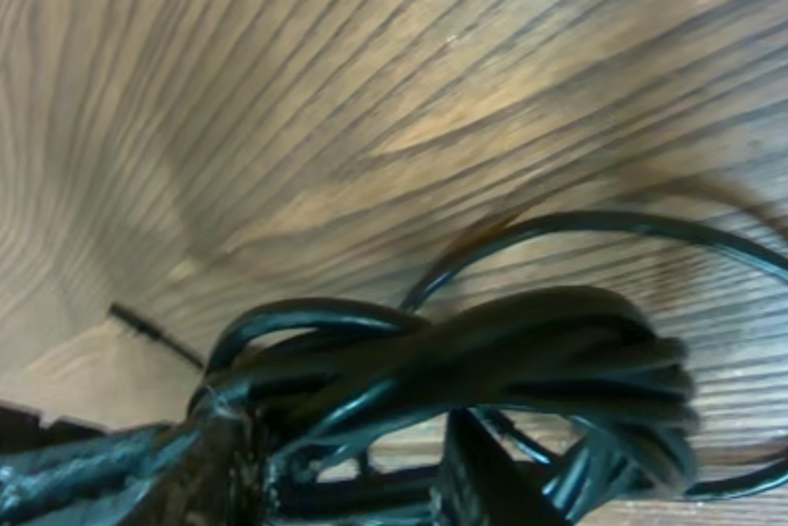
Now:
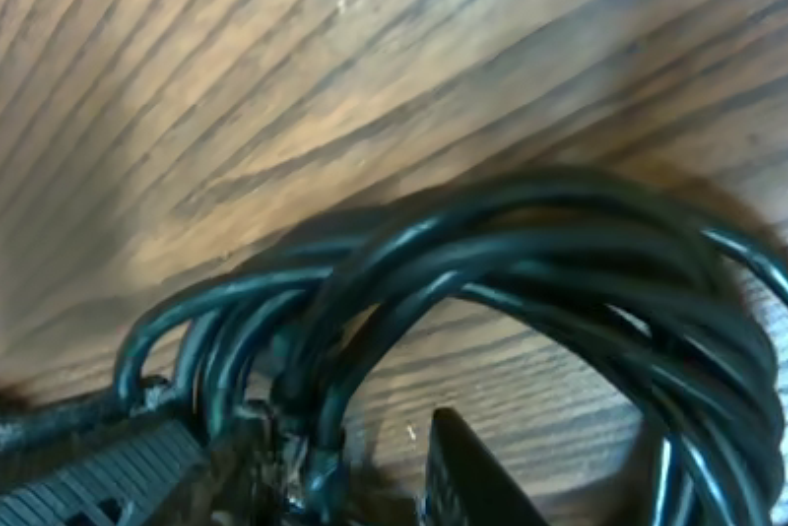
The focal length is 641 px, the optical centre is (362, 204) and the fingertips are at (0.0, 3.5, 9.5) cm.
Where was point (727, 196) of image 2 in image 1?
[736, 181]
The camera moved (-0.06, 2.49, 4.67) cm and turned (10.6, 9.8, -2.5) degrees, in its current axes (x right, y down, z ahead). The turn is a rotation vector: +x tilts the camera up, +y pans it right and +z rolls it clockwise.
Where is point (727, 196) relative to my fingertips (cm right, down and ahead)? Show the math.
Same point in image 1: (736, 181)
Lens distortion: small
Without the rotation = (736, 181) rotated by (-10.6, -9.8, 2.5) degrees = (603, 311)
Shift in x = 603 - 727 = -124 px
Pixels from centre = 603 - 362 = 241 px
Depth = (focal length * move right - pixels from centre * move ahead) / shift = (641 * (-0.06) - 241 * 4.67) / (-124) = (-38.46 - 1125.47) / (-124) = -1163.93 / (-124) = 9.4 cm
Right of the camera = (x - centre x) * depth / focal length = (727 - 362) * 9.4 / 641 = 5.4 cm
Down from the camera = (y - centre y) * depth / focal length = (196 - 204) * 9.4 / 641 = -0.1 cm
Offset = (right, down, depth) - fingertips = (5.4, -0.1, 9.4) - (0.0, 3.5, 9.5) = (5.4, -3.6, -0.1) cm
Between the fingers? no
